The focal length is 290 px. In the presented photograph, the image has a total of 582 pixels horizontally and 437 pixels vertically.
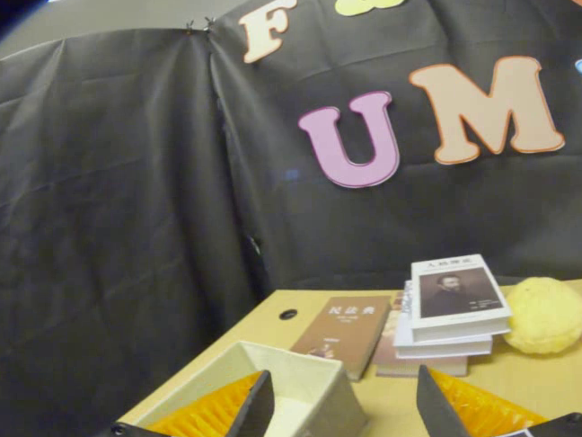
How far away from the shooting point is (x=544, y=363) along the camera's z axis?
0.903 feet

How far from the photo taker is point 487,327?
340 millimetres

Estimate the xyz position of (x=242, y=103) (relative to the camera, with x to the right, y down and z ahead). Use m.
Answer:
(-0.198, -0.492, 1.020)

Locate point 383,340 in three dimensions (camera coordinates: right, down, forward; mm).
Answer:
(159, 245, 458)

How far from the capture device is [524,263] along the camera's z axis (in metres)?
0.62

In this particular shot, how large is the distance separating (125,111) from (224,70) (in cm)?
42.2

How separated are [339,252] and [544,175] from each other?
0.70 meters

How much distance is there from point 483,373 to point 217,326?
2.918ft

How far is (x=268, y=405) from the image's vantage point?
0.378ft

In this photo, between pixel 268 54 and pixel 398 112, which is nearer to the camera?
pixel 398 112

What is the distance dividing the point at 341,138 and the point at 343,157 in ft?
0.24

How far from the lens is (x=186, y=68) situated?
972 mm

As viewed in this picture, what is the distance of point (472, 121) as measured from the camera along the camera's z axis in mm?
632

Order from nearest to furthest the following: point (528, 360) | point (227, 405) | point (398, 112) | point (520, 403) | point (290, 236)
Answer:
point (227, 405) → point (520, 403) → point (528, 360) → point (398, 112) → point (290, 236)

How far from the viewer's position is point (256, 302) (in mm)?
1082

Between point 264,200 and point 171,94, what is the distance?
597 mm

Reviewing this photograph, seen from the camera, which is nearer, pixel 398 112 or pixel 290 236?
pixel 398 112

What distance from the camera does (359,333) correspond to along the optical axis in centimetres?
50.6

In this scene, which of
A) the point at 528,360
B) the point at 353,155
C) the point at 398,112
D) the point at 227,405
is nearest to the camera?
the point at 227,405

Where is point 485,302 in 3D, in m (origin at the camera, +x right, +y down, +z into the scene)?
(0.299, 0.143, 0.367)

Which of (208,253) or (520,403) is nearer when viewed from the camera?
(520,403)

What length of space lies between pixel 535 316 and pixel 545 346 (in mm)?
63

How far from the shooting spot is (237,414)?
89 mm
